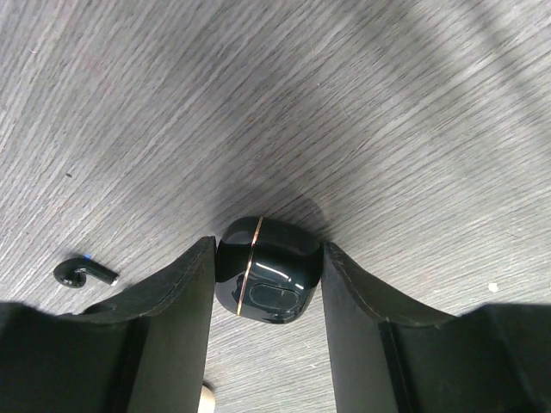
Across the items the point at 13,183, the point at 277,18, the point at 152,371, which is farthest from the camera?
the point at 13,183

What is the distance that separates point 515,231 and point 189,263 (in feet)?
0.40

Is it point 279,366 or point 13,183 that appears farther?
point 279,366

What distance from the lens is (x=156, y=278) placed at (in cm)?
9.5

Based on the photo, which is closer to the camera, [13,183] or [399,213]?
[399,213]

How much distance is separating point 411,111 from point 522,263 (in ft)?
0.28

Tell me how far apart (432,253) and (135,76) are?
0.442ft

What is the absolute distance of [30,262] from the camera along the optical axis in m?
0.19

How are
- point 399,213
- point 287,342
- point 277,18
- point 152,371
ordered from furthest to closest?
1. point 287,342
2. point 399,213
3. point 277,18
4. point 152,371

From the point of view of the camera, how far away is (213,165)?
0.13 meters

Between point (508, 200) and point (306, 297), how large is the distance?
85 mm

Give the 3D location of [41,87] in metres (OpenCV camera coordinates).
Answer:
(-0.089, -0.045, 0.126)

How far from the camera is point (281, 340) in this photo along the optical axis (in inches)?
7.74

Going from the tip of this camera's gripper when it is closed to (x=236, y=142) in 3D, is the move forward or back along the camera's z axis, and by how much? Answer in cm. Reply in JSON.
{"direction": "back", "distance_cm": 2.3}

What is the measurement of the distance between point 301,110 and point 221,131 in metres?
0.03

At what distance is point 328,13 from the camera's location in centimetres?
9.7

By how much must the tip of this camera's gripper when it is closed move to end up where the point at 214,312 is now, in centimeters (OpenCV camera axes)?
(-3.3, 4.3, 4.3)

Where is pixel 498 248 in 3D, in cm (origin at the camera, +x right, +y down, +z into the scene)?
(8.9, 1.7, 13.5)

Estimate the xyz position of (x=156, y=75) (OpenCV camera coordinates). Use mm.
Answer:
(-42, -45, 116)

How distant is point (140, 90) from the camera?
120mm

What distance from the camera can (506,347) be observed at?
0.03 meters

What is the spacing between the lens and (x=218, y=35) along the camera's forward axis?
10.6cm

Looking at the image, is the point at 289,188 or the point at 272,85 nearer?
the point at 272,85

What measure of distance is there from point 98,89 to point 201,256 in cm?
7.2

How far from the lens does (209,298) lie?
0.12 metres

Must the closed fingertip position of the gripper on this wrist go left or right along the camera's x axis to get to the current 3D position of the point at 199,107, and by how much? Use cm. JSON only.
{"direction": "left", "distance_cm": 2.5}

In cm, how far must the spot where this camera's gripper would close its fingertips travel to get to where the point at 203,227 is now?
3.2
